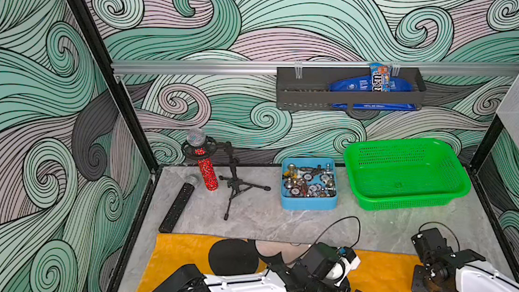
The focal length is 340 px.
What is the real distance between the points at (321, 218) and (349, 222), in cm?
9.2
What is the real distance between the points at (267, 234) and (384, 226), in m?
0.371
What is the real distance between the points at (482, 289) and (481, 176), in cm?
82.3
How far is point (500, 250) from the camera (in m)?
1.017
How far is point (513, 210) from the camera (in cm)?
106.4
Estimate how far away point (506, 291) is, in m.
0.530
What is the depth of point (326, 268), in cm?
70.4
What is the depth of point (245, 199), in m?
1.144
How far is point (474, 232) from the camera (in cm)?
106.0
